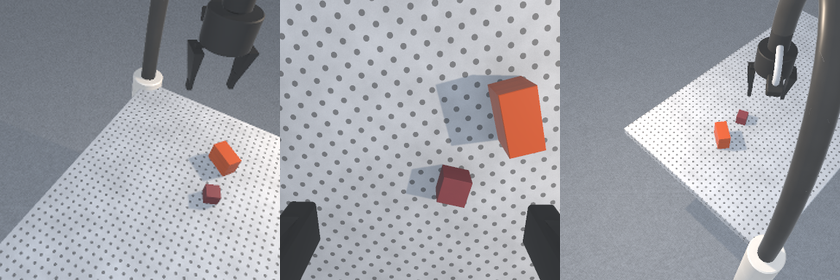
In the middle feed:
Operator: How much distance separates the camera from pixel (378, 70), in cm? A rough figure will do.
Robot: It's roughly 30cm from the lens.
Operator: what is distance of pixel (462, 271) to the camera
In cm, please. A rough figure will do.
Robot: Roughly 40cm from the viewpoint.
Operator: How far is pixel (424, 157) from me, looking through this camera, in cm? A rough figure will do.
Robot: I'd say 34cm.
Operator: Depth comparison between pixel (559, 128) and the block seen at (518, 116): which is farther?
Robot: Pixel (559, 128) is farther.
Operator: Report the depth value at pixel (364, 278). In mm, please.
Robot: 403mm or so.
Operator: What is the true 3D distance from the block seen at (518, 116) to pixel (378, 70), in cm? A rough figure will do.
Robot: Best guess: 14cm.
